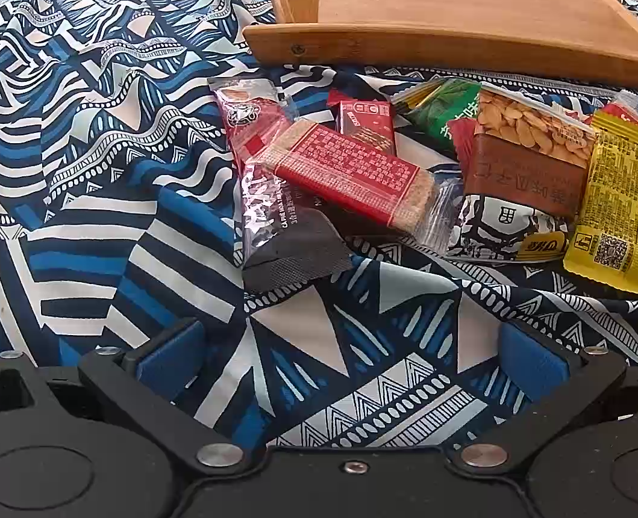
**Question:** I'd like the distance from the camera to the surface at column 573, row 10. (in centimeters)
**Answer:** 31.0 centimeters

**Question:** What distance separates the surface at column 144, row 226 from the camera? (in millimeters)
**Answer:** 176 millimeters

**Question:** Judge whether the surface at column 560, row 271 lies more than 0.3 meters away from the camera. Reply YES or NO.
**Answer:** NO

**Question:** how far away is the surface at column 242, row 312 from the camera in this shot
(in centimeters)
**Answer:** 15.5 centimeters

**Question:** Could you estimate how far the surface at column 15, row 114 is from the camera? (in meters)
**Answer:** 0.228 meters

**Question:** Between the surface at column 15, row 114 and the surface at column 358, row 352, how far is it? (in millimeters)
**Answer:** 252 millimeters

